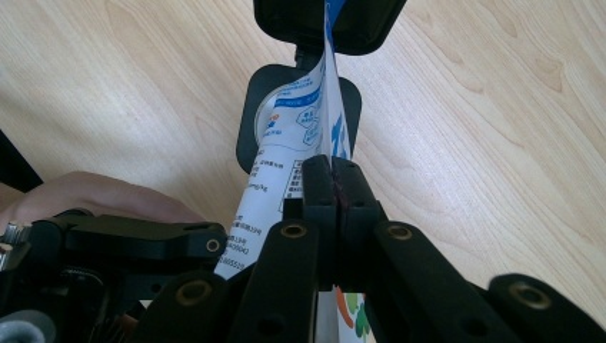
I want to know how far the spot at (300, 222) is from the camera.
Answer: About 7.7 cm
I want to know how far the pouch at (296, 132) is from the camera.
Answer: About 15.3 cm
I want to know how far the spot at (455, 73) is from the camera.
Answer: About 28.4 cm
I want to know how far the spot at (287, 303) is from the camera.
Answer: About 5.2 cm
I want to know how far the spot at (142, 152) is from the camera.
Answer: About 27.1 cm
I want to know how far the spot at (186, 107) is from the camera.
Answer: About 27.2 cm
